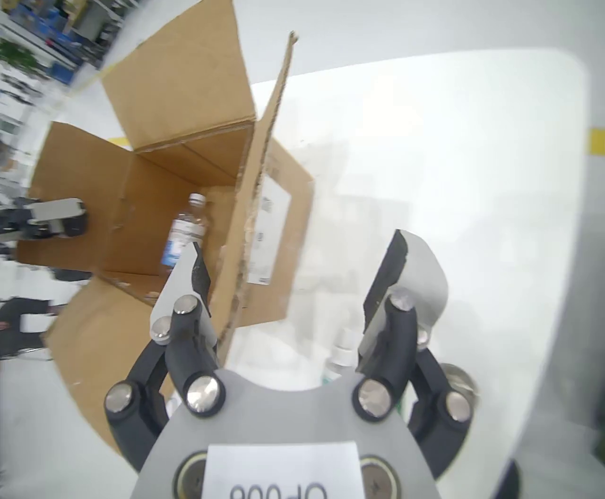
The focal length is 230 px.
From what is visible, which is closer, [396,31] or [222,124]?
[222,124]

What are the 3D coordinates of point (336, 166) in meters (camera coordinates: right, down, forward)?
(0.068, -0.120, 0.370)

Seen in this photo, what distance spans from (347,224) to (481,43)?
1275 mm

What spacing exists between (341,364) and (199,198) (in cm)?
40.2

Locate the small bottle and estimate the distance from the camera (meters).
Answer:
[341, 353], 0.285 meters

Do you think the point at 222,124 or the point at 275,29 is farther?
the point at 275,29

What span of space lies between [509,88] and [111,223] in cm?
59.6

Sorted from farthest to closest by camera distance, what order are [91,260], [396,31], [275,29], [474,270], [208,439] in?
[275,29], [396,31], [91,260], [474,270], [208,439]

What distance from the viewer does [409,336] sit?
2.75 inches

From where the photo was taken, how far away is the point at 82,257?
0.316 m

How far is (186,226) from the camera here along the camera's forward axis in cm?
44.1

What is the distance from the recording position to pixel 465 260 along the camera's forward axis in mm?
257

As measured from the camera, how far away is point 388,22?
114.9cm

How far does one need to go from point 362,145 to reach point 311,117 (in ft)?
0.410

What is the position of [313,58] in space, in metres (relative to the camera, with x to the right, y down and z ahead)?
(0.114, -1.111, 1.345)

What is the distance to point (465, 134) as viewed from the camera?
0.281 meters

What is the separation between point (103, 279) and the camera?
1.088 ft

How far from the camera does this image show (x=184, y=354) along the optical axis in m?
0.067
